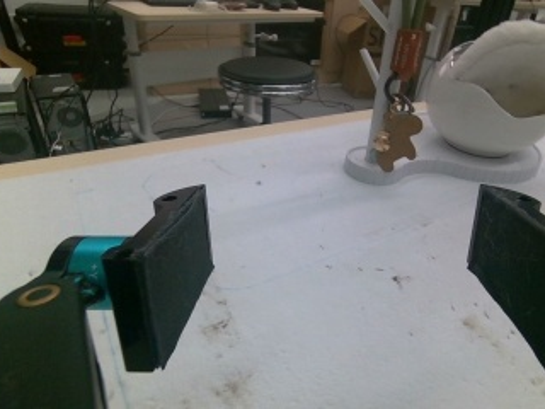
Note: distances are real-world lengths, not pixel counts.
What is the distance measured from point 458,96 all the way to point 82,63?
8.358 ft

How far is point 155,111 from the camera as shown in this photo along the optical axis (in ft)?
7.34

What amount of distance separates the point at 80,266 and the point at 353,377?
15.2 centimetres

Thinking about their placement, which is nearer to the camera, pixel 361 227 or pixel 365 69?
pixel 361 227

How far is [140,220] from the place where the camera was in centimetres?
29.1

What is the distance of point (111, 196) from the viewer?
1.044 feet

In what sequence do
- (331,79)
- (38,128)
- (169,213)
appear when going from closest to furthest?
1. (169,213)
2. (38,128)
3. (331,79)

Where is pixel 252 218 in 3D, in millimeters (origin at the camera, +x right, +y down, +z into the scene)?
(-15, 11, 296)

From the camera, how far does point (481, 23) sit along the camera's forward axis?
1.30 metres

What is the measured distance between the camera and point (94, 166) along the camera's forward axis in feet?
1.18

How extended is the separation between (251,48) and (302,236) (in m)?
1.79

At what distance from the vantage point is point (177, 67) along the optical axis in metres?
1.77

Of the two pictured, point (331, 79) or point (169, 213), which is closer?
point (169, 213)

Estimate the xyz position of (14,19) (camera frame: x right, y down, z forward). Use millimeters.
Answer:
(-1439, -1039, 2218)

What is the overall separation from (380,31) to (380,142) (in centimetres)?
243.9

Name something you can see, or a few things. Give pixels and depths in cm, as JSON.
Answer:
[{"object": "orange tag", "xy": [409, 51], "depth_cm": 28.8}, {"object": "white bowl", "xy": [493, 116], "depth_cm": 33.3}, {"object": "gingerbread-man keychain", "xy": [395, 135], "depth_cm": 31.7}, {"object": "white stand", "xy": [445, 167], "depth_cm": 36.8}]

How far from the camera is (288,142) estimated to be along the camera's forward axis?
42.3 centimetres

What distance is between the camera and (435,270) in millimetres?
251
